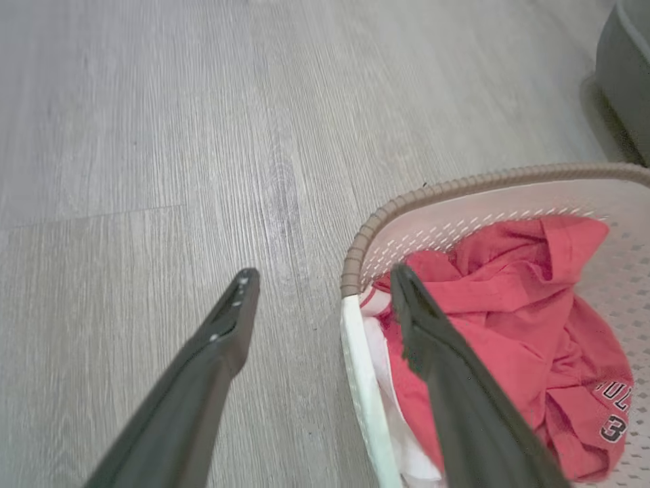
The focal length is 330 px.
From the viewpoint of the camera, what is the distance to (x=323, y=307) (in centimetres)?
34.1

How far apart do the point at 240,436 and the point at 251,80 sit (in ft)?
1.374

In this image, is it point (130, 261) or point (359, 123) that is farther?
point (359, 123)

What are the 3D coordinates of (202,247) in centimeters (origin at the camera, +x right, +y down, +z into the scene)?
(-13.0, 0.3, 35.0)

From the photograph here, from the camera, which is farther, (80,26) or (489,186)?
(80,26)

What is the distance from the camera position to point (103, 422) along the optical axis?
0.286m

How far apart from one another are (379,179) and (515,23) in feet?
1.547

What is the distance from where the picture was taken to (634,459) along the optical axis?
24.2cm

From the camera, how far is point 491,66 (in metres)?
0.524

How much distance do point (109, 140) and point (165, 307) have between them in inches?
8.36

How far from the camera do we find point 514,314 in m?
0.293

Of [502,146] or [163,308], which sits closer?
[163,308]

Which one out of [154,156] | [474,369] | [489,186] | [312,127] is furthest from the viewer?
[312,127]

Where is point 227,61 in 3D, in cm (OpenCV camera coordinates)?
(-13.5, -25.3, 44.6)

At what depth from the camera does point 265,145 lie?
40.6cm

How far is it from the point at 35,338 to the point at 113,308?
0.230 feet

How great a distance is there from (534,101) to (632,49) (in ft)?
0.475

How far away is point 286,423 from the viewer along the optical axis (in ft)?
0.987

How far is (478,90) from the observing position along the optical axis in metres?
0.498

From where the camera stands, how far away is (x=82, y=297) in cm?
31.9

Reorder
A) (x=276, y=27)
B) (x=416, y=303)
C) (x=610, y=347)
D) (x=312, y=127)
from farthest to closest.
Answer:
(x=276, y=27), (x=312, y=127), (x=610, y=347), (x=416, y=303)

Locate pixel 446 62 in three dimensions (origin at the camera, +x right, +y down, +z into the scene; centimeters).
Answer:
(19.5, -29.2, 51.1)

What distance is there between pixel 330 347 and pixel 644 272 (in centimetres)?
28.5
